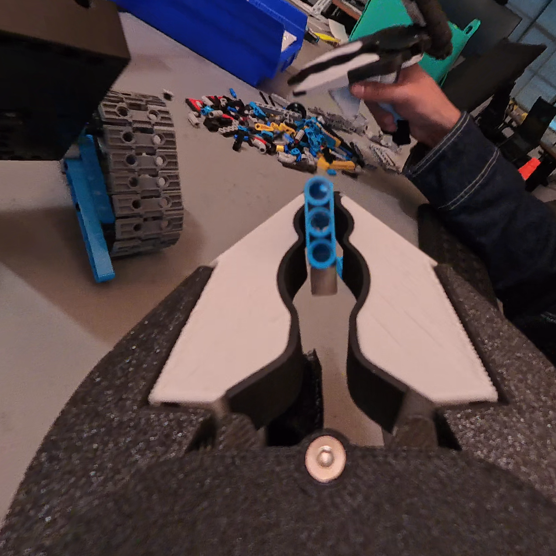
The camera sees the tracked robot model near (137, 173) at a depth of 20.2 cm.
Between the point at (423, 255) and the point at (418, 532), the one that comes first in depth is the point at (418, 532).
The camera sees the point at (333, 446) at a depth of 5.7 cm.
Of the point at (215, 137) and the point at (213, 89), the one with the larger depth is the point at (213, 89).
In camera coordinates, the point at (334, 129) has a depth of 55.5 cm.
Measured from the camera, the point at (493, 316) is 7.5 cm away.
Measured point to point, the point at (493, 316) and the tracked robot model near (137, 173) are 19.0 cm apart.
